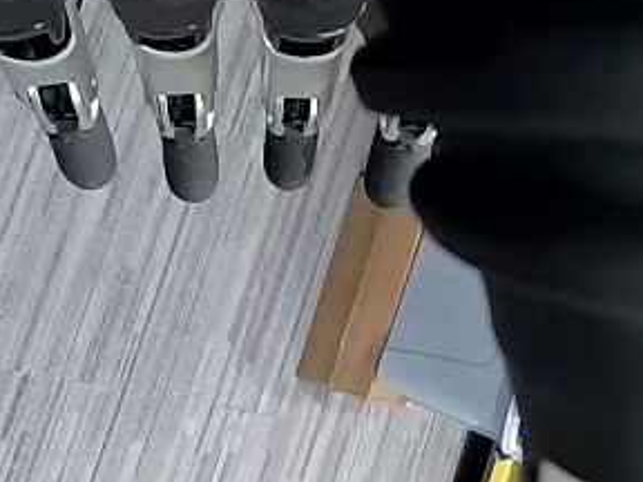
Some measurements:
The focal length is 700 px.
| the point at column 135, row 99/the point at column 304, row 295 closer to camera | point at column 135, row 99 |
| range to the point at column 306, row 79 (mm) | 159 |
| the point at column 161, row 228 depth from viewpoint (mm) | 893 |
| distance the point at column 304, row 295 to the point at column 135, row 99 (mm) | 533 |
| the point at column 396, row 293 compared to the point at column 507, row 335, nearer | point at column 507, row 335 |
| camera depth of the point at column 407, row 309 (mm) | 1267 |
